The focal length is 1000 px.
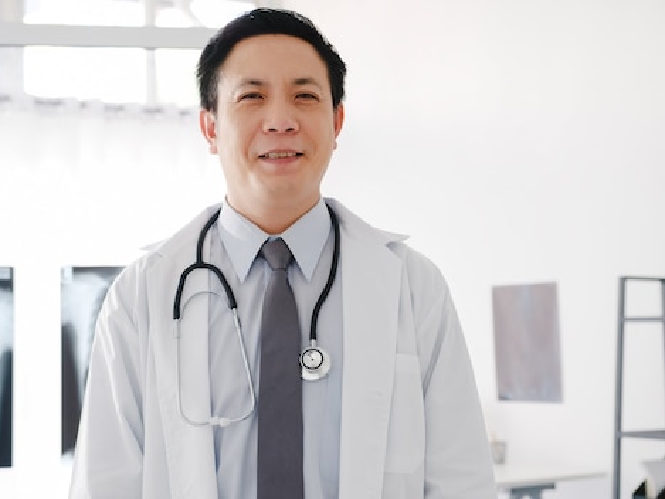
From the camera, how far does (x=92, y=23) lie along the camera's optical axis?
2.71 metres

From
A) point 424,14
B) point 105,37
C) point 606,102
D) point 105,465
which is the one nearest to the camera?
point 105,465

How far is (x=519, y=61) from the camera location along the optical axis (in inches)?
159

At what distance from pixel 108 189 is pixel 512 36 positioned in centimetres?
197

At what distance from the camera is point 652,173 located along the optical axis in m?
3.45

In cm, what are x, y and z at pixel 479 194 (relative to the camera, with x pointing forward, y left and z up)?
(422, -62, 23)

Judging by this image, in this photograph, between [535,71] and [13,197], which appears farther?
[535,71]

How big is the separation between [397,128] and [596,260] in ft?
4.26

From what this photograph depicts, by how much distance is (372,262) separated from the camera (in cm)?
148

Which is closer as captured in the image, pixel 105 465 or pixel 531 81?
pixel 105 465

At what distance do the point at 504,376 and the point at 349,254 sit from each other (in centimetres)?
283

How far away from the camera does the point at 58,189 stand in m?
2.80

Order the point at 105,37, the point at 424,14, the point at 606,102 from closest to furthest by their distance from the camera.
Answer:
1. the point at 105,37
2. the point at 606,102
3. the point at 424,14

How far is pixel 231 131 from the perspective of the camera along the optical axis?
1387 mm

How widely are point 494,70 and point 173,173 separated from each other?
1.81m

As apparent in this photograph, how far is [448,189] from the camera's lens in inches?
172

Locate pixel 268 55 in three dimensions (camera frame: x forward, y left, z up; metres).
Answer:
(1.40, 0.09, 0.27)

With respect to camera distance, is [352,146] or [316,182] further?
[352,146]

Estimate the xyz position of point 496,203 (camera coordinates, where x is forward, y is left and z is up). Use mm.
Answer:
(4142, -677, 190)

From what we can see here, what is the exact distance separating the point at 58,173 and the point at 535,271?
6.51 feet

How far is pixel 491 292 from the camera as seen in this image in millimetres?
4212

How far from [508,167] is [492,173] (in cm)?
10

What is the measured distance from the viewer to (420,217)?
177 inches
